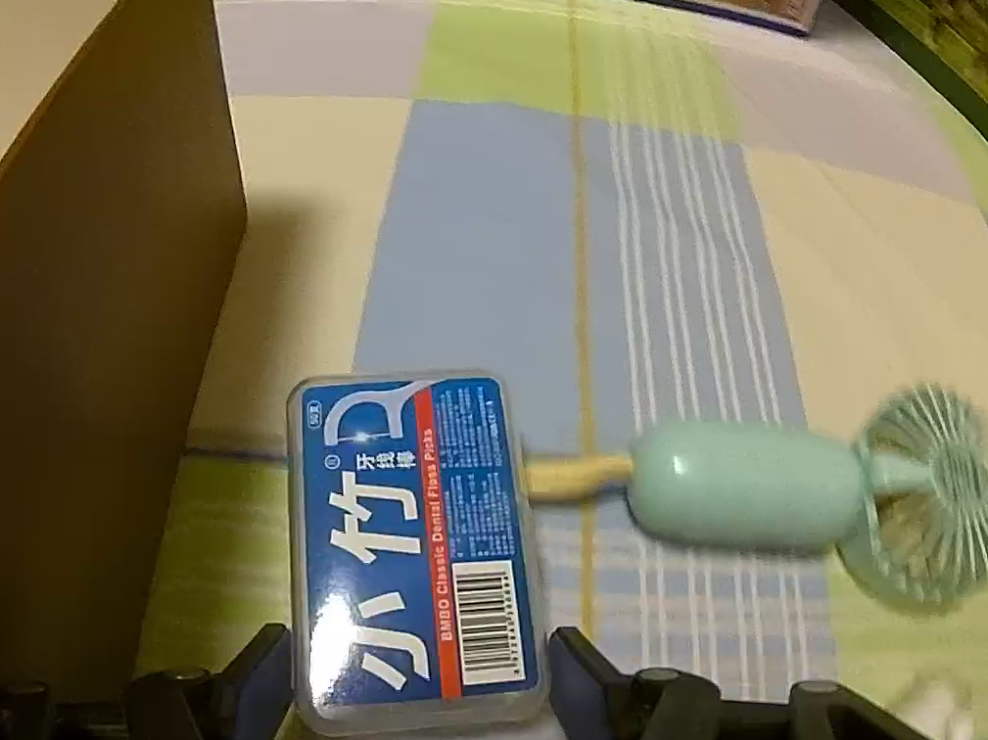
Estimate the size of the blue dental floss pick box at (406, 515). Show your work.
Real size ≈ 8.1 cm
Edge pixels: (395, 378), (425, 726)
Size in pixels = √((425 − 395)² + (726 − 378)²) = 349 px
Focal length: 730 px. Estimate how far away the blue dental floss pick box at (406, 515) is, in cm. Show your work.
Depth = focal length × real size / size in pixels = 730 × 8.1 / 349 = 16.9 cm
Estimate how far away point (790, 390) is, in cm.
22.3
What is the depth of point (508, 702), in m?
0.147
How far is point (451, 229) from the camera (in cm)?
25.0
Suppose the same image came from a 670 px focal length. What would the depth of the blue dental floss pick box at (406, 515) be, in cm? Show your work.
Depth = focal length × real size / size in pixels = 670 × 8.1 / 349 = 15.6 cm
